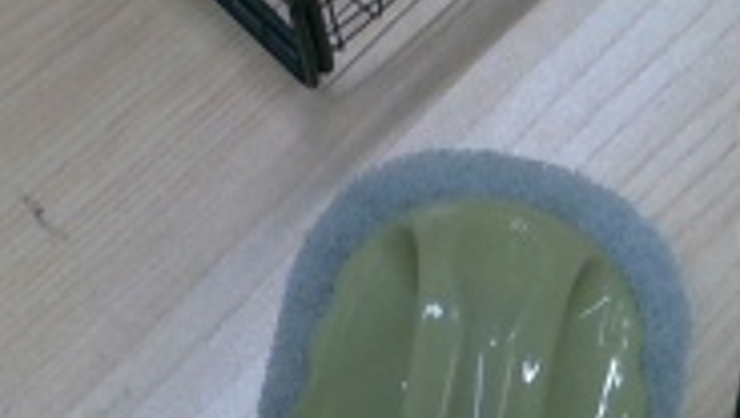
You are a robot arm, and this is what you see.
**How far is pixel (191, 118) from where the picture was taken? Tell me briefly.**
Maybe 211mm.

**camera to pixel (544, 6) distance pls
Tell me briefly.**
Close to 215mm.

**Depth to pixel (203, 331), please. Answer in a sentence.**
Its depth is about 196mm.

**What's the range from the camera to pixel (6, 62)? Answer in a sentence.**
I'd estimate 218mm.

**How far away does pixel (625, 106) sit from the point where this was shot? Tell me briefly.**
Looks like 207mm.

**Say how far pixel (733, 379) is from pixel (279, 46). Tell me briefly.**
Close to 123mm.

